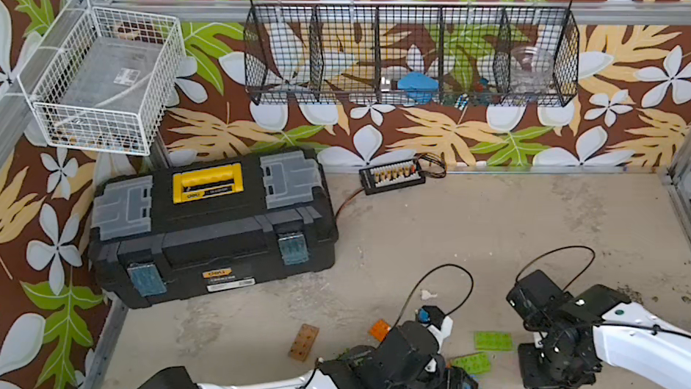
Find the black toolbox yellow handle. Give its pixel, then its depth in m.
(178, 231), 0.904 m
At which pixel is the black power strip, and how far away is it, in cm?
(407, 173), 120.7 cm
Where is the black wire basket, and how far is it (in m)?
(358, 44), 1.008 m
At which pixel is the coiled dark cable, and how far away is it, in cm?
(416, 157), 123.8 cm
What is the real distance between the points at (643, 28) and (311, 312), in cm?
81.3
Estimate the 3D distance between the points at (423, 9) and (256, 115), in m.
0.441
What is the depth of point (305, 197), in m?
0.949
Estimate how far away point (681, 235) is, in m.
1.140
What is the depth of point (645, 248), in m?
1.105
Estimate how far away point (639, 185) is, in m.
1.231
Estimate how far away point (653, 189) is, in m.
1.231
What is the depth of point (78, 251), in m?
0.938
